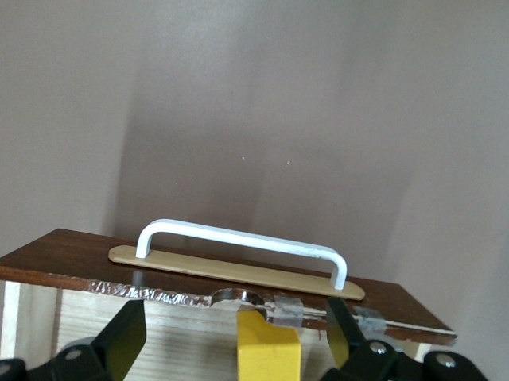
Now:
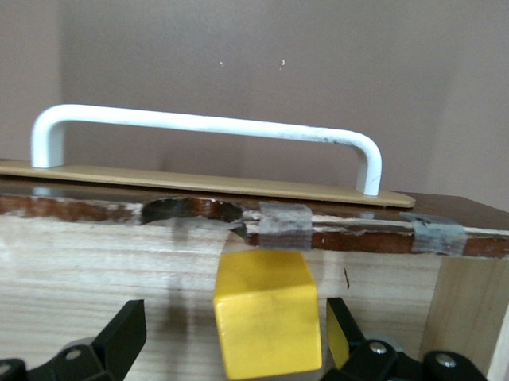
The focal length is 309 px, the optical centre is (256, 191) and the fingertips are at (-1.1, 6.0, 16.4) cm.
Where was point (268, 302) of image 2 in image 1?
[271, 351]
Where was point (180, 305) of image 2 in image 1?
[204, 343]
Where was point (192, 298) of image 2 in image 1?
[214, 339]
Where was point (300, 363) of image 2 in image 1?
out of view
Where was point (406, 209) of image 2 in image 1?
[358, 301]
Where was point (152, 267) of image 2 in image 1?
[189, 315]
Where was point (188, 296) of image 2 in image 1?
[211, 337]
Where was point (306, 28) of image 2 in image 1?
[308, 140]
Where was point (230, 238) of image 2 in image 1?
[249, 307]
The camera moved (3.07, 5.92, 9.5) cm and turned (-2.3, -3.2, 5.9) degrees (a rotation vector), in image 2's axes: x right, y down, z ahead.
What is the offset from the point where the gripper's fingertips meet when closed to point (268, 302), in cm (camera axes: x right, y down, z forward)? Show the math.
In image 1: (271, 351)
Lens distortion: small
Corrected for the turn = (271, 351) rotated by (2.3, 3.2, -5.9) degrees = (303, 333)
Parallax in x = 303 - 268 = 35 px
Pixels from centre = 303 - 256 = 47 px
Depth = (focal length · move right - pixels from centre · move ahead) / parallax = (309 · 3.07 - 47 · 9.5) / 35 = (948.63 - 446.5) / 35 = 502.13 / 35 = 14.3 cm
Right of the camera = (x - centre x) · depth / focal length = (268 - 256) · 14.3 / 309 = 0.6 cm
Down from the camera = (y - centre y) · depth / focal length = (302 - 191) · 14.3 / 309 = 5.1 cm
Offset = (right, down, depth) - fingertips = (0.6, 5.1, 14.3) - (-1.1, 6.0, 16.4) = (1.7, -0.9, -2.1) cm
Is that point where the fingertips would close? yes
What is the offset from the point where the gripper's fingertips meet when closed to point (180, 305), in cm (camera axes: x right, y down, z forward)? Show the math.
In image 1: (204, 343)
Lens distortion: small
Corrected for the turn = (204, 343) rotated by (2.3, 3.2, -5.9) degrees = (237, 331)
Parallax in x = 237 - 180 = 57 px
Pixels from centre = 237 - 256 = -19 px
Depth = (focal length · move right - pixels from centre · move ahead) / parallax = (309 · 3.07 - (-19) · 9.5) / 57 = (948.63 - (-180.5)) / 57 = 1129.13 / 57 = 19.8 cm
Right of the camera = (x - centre x) · depth / focal length = (180 - 256) · 19.8 / 309 = -4.9 cm
Down from the camera = (y - centre y) · depth / focal length = (305 - 191) · 19.8 / 309 = 7.3 cm
Offset = (right, down, depth) - fingertips = (-4.9, 7.3, 19.8) - (-1.1, 6.0, 16.4) = (-3.8, 1.3, 3.4) cm
Is that point where the fingertips would close? no
